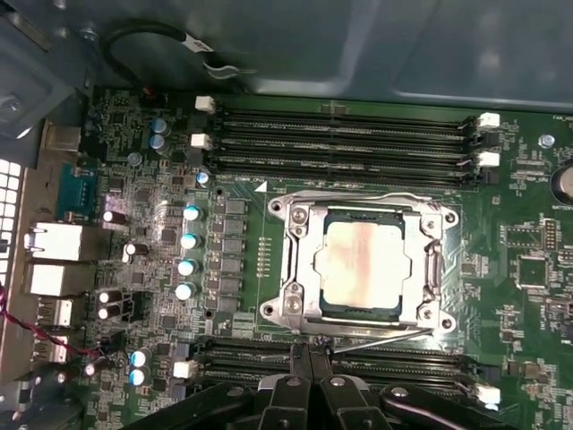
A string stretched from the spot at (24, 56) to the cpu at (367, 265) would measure 17 cm.
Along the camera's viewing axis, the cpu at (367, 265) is 18 cm out.
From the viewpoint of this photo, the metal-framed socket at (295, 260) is 19 cm away.
